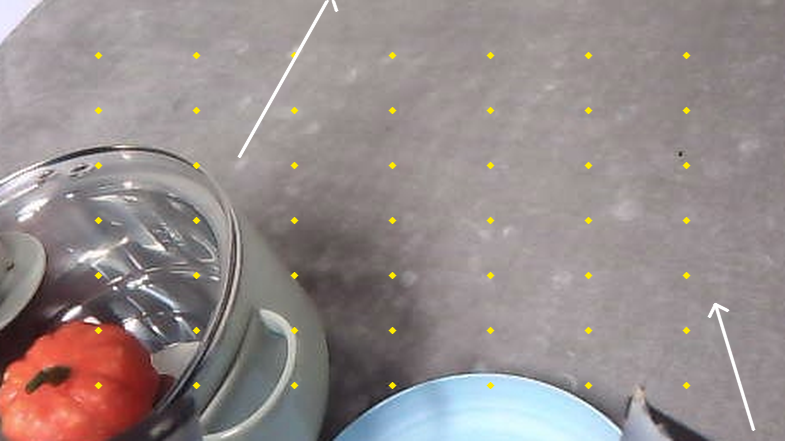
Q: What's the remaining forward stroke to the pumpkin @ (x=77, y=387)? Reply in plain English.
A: That'd be 230 millimetres.
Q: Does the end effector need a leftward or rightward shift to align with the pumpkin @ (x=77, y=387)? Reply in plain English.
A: left
